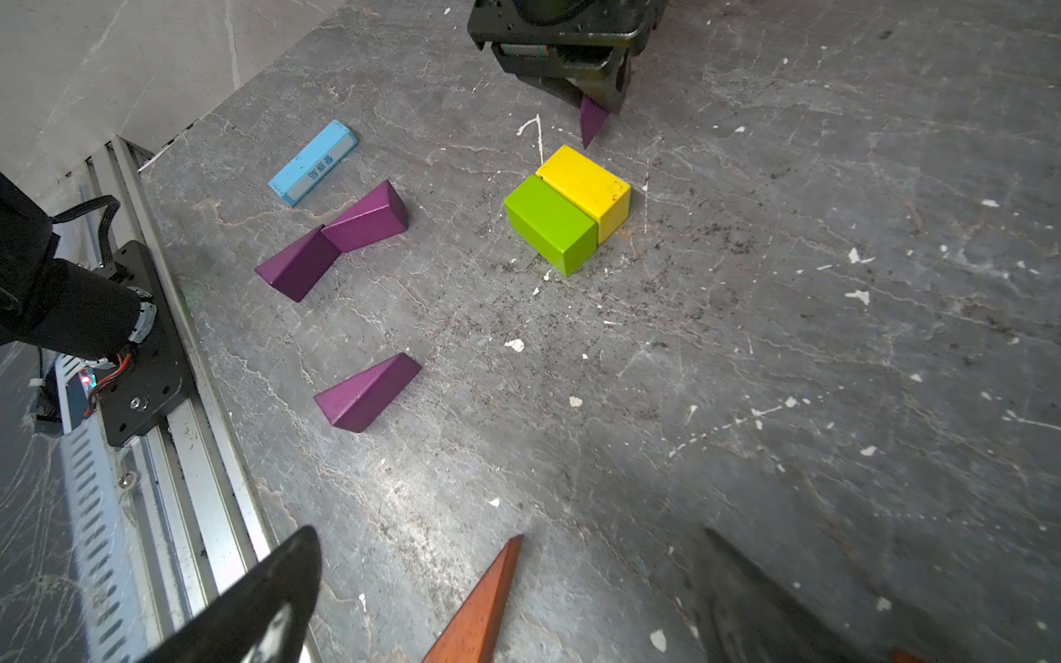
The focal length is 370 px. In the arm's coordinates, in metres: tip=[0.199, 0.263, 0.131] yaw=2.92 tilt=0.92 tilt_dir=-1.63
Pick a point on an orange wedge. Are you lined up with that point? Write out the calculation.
Orange wedge: pixel (482, 603)
Spot straight below the gripper: (559, 530)
Offset right in the image ≈ -0.035 m
Offset up in the image ≈ -0.027 m
Image right, in the arm's axes = (cos(yaw), sin(yaw)) = (cos(2.92), sin(2.92)) = (-0.976, 0.220)
Image up, in the arm's axes = (-sin(yaw), cos(yaw)) = (-0.220, -0.976)
Move = offset right × image right + offset up × image up = -0.035 × (-0.976, 0.220) + (-0.027) × (-0.220, -0.976) = (0.040, 0.019) m
Goal = tip + move = (0.199, 0.263) + (0.040, 0.019) = (0.239, 0.282) m
Length of the move = √(0.040² + 0.019²) = 0.044 m
Lined up (within 0.02 m)? 0.044 ≥ 0.02, so no
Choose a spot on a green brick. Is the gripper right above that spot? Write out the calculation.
Green brick: pixel (552, 224)
Spot straight below the gripper: (559, 530)
Offset right in the image ≈ 0.005 m
Offset up in the image ≈ 0.164 m
Image right, in the arm's axes = (cos(yaw), sin(yaw)) = (cos(2.92), sin(2.92)) = (-0.976, 0.220)
Image up, in the arm's axes = (-sin(yaw), cos(yaw)) = (-0.220, -0.976)
Move = offset right × image right + offset up × image up = 0.005 × (-0.976, 0.220) + 0.164 × (-0.220, -0.976) = (-0.041, -0.159) m
Goal = tip + move = (0.199, 0.263) + (-0.041, -0.159) = (0.158, 0.104) m
Length of the move = √((-0.041)² + (-0.159)²) = 0.164 m
Lined up (within 0.02 m)? 0.164 ≥ 0.02, so no
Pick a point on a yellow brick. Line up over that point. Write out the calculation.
Yellow brick: pixel (584, 180)
Spot straight below the gripper: (559, 530)
Offset right in the image ≈ 0.028 m
Offset up in the image ≈ 0.193 m
Image right, in the arm's axes = (cos(yaw), sin(yaw)) = (cos(2.92), sin(2.92)) = (-0.976, 0.220)
Image up, in the arm's axes = (-sin(yaw), cos(yaw)) = (-0.220, -0.976)
Move = offset right × image right + offset up × image up = 0.028 × (-0.976, 0.220) + 0.193 × (-0.220, -0.976) = (-0.070, -0.182) m
Goal = tip + move = (0.199, 0.263) + (-0.070, -0.182) = (0.129, 0.081) m
Length of the move = √((-0.070)² + (-0.182)²) = 0.195 m
Lined up already (within 0.02 m)? 0.195 ≥ 0.02, so no
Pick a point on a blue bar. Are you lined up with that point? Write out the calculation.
Blue bar: pixel (311, 162)
Spot straight below the gripper: (559, 530)
Offset right in the image ≈ -0.211 m
Offset up in the image ≈ 0.277 m
Image right, in the arm's axes = (cos(yaw), sin(yaw)) = (cos(2.92), sin(2.92)) = (-0.976, 0.220)
Image up, in the arm's axes = (-sin(yaw), cos(yaw)) = (-0.220, -0.976)
Move = offset right × image right + offset up × image up = -0.211 × (-0.976, 0.220) + 0.277 × (-0.220, -0.976) = (0.145, -0.317) m
Goal = tip + move = (0.199, 0.263) + (0.145, -0.317) = (0.344, -0.054) m
Length of the move = √(0.145² + (-0.317)²) = 0.349 m
Lined up (within 0.02 m)? 0.349 ≥ 0.02, so no
